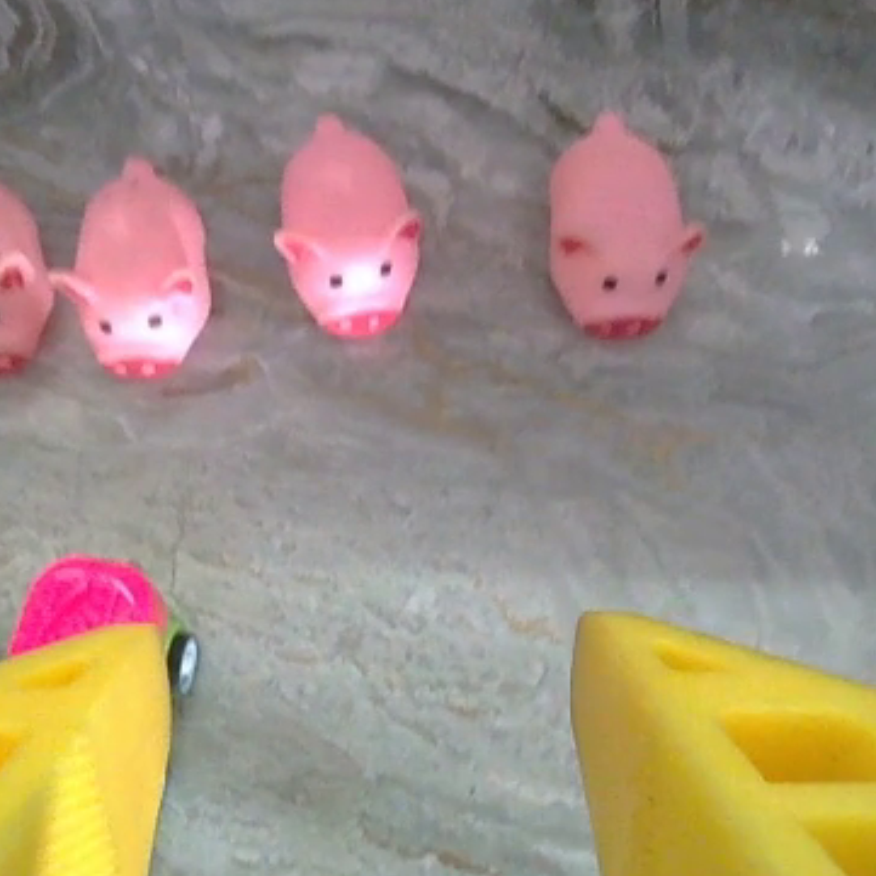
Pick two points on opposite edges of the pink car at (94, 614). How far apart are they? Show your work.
Physical size ≈ 3.6 cm
Opposite edges: (24, 597), (194, 639)
Size in pixels = √((194 - 24)² + (639 - 597)²) = 175 px
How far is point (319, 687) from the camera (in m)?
0.20
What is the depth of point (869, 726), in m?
0.07
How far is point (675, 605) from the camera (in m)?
0.20
